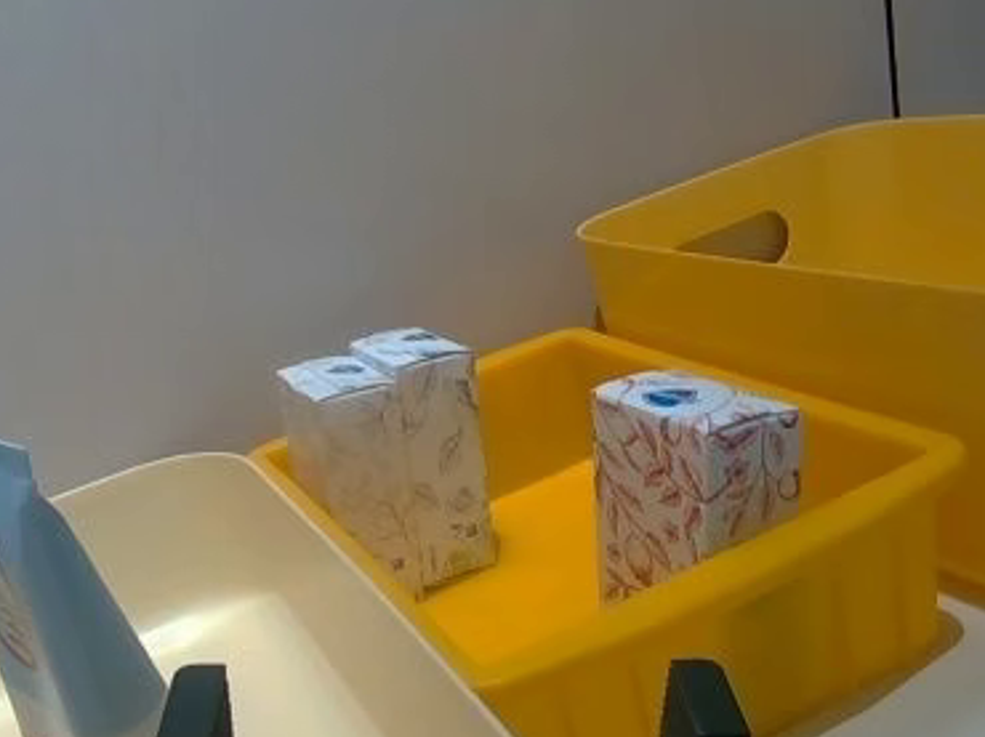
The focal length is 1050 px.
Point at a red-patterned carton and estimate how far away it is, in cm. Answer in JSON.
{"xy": [696, 456], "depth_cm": 29.8}
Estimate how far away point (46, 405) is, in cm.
45.1
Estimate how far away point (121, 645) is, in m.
0.218
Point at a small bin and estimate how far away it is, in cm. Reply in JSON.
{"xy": [821, 605], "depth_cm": 31.1}
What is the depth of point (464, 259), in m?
0.504
